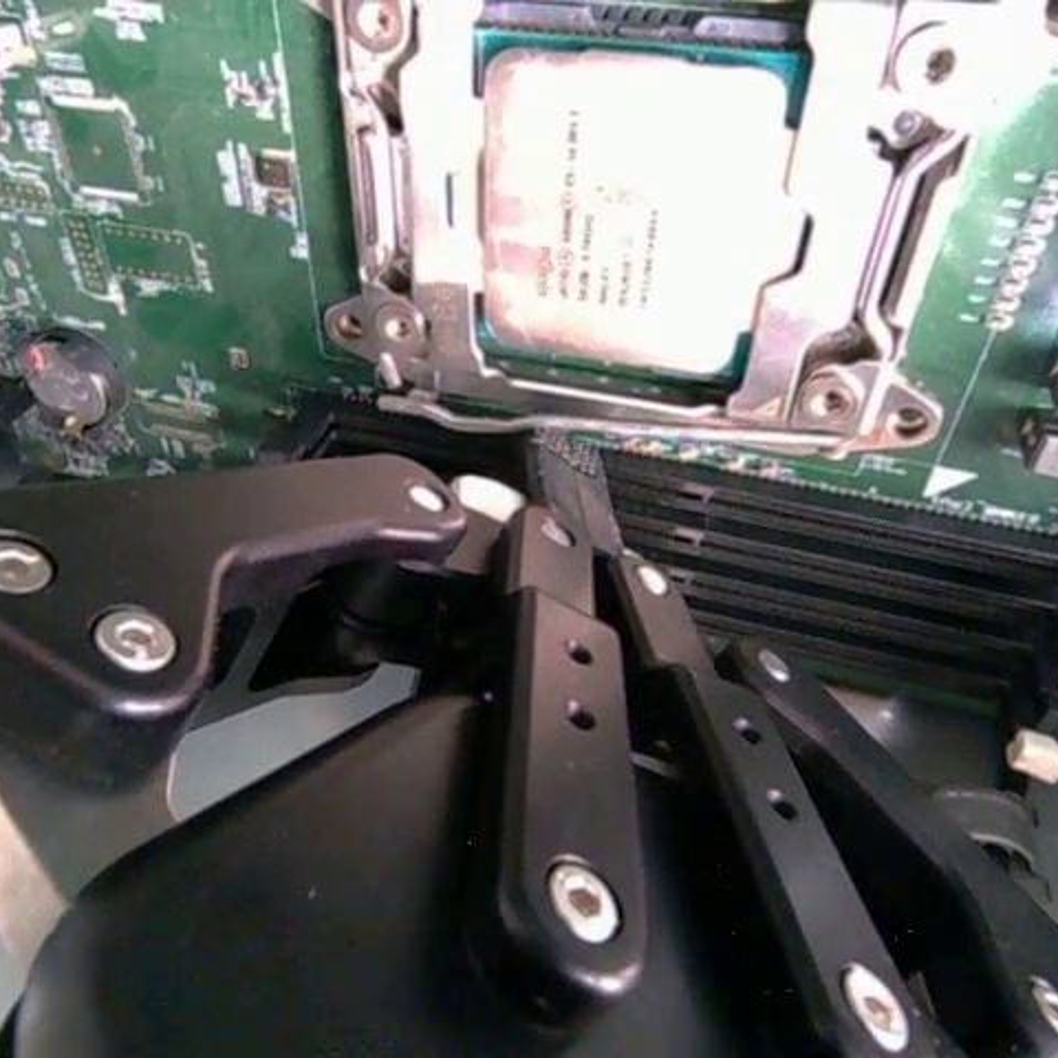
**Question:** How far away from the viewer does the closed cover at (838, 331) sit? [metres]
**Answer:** Approximately 0.124m

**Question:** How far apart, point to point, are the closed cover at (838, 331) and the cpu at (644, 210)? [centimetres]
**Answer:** Approximately 3.3cm

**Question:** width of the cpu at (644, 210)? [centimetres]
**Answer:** Approximately 4.3cm

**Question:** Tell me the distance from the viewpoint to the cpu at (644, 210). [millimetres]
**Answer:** Approximately 119mm

